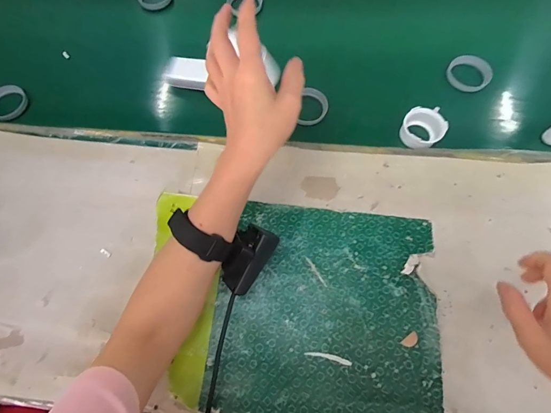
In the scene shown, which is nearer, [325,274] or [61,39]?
[325,274]

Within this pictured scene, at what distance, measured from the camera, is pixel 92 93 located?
109.1 cm

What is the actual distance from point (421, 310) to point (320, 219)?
151 mm

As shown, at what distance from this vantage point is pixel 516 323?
0.31m

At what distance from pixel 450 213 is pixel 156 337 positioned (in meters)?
0.37

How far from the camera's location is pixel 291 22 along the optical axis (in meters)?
0.70

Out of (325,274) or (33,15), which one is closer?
(325,274)

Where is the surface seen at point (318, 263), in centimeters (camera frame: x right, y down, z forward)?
(5.0, 6.9, 40.4)

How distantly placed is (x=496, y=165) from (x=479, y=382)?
26.3 centimetres

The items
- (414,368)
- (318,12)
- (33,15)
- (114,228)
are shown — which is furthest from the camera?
(33,15)

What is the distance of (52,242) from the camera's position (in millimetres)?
401

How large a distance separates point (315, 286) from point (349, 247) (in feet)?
0.21

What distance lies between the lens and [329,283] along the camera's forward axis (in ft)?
1.30

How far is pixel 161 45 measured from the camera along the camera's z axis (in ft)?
3.26

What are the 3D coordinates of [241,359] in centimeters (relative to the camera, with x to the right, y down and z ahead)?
(-3.8, 16.8, 36.3)

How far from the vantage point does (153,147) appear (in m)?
0.45

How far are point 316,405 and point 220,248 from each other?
0.641 ft

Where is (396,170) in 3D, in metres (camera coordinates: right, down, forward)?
(0.157, -0.047, 0.448)

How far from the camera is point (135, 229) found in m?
0.41

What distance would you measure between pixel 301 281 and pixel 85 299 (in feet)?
0.84

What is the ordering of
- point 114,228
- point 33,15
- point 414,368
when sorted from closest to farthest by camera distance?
point 414,368, point 114,228, point 33,15

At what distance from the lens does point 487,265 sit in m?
0.41

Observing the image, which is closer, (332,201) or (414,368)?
(414,368)
